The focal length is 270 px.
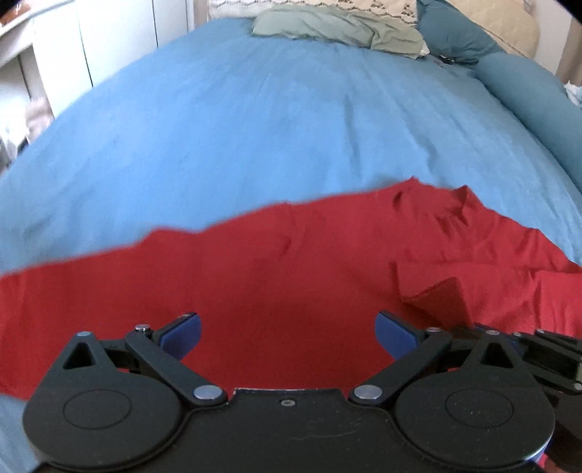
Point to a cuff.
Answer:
[441,301]

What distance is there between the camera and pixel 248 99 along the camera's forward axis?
1.229ft

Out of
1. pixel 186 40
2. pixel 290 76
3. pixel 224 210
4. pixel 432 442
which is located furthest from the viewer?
pixel 186 40

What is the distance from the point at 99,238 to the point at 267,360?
0.180 m

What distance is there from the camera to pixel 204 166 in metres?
0.264

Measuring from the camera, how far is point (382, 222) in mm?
235

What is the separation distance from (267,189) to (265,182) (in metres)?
0.011

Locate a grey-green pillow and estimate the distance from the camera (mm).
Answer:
[338, 25], 634 mm

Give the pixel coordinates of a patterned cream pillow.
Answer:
[371,4]

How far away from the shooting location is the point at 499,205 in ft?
0.942

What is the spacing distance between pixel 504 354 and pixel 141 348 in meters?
0.126

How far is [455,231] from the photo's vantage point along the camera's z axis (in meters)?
0.241

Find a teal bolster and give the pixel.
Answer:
[530,95]

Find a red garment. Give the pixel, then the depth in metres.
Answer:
(276,276), 0.191 metres

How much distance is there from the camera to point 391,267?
0.673 ft

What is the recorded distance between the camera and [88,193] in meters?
0.218

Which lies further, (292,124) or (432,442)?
(292,124)

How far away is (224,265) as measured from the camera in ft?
0.634

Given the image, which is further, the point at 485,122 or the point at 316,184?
the point at 485,122

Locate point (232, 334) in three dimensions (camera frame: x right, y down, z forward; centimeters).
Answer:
(-3.9, 5.5, 16.4)

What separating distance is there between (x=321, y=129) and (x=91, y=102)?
1.462ft

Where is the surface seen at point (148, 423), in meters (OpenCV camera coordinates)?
(-0.032, 0.038, 0.043)

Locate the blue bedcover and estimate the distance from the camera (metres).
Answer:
(276,119), 0.338 metres
